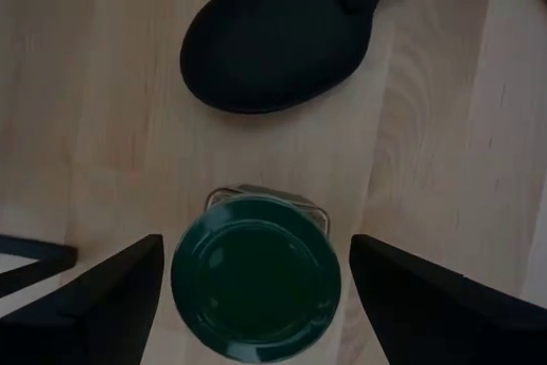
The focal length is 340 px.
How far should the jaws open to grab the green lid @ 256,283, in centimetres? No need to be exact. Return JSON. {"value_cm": 4}
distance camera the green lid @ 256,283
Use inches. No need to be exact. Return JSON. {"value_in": 3}
